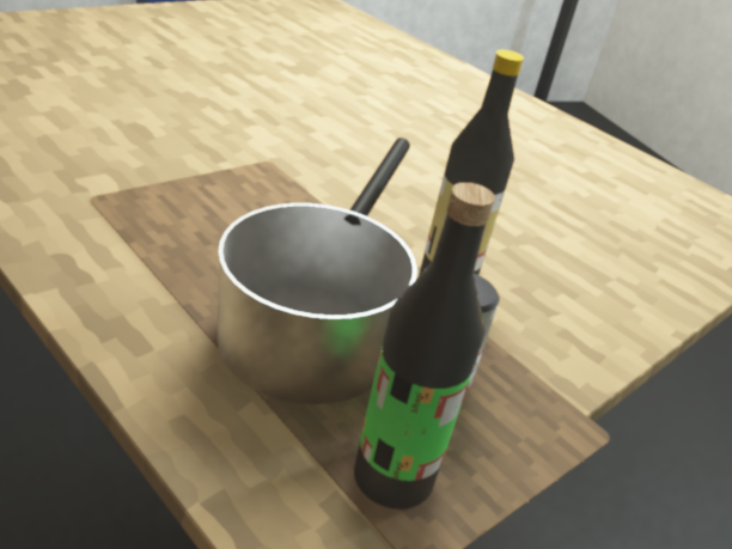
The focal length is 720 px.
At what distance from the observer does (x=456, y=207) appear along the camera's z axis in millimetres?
491

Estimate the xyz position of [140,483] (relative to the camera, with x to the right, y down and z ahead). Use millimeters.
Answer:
(-482, 448, 1558)

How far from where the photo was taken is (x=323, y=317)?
655 millimetres

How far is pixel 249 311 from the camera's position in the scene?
67.7 cm

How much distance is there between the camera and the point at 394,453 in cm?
59.9

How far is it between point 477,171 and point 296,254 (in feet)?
0.754

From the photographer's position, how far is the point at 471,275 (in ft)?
1.723

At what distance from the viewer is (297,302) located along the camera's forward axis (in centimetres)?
84.7

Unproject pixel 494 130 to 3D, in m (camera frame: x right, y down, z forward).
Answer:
(0.142, -0.159, 0.795)

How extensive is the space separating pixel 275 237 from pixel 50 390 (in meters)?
1.156

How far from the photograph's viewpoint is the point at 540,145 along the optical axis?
4.458ft

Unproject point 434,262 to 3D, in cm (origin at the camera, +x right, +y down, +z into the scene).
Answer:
(5.0, -0.9, 52.4)

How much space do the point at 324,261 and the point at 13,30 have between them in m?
0.925

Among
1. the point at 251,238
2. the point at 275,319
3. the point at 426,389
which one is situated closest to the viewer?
the point at 426,389

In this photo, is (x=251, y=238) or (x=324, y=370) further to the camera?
(x=251, y=238)

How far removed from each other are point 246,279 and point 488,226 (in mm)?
291

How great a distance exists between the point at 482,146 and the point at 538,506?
1142mm

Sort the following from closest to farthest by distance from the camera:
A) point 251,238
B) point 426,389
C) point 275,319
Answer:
point 426,389 < point 275,319 < point 251,238

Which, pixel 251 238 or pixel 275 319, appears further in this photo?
pixel 251 238

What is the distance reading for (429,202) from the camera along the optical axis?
1.106 metres

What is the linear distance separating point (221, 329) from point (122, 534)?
36.20 inches

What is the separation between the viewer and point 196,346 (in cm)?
76.9
